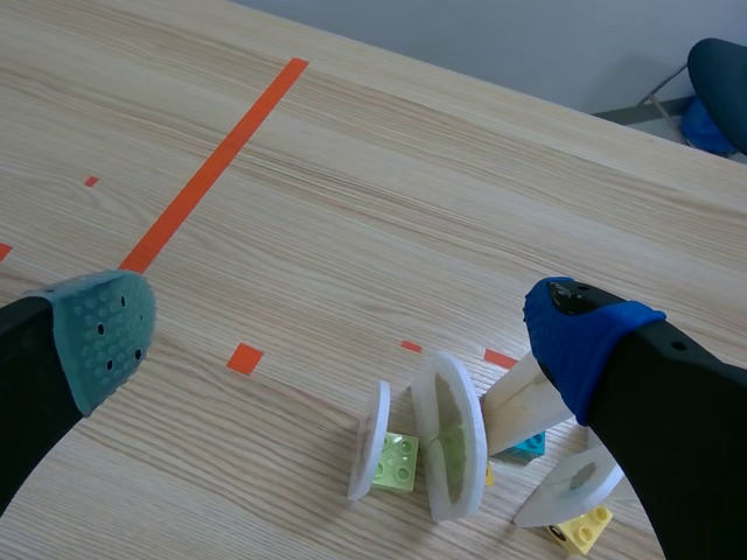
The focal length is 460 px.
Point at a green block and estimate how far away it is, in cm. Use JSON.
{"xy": [395, 469], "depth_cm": 28.6}
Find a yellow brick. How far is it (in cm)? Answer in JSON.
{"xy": [577, 533], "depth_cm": 27.3}
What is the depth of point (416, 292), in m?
0.366
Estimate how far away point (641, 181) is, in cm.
45.4
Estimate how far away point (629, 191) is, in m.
0.446
